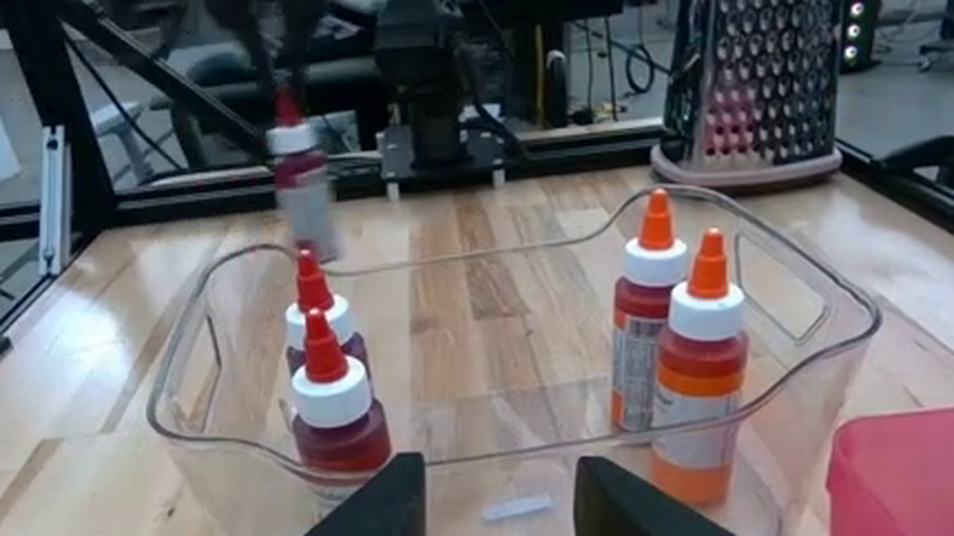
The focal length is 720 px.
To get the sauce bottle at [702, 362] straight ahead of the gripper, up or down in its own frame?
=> It's down in the gripper's frame.
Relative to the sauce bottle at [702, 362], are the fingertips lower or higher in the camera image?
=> The fingertips are lower in the camera image.
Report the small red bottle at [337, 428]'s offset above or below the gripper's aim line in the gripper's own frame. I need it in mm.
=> Move the gripper 56mm down.
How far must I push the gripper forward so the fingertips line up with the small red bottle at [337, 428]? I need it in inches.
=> 5in.
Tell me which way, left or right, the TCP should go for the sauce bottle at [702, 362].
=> Hmm, right.
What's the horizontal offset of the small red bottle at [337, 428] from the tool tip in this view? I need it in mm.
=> Probably 45mm to the left.
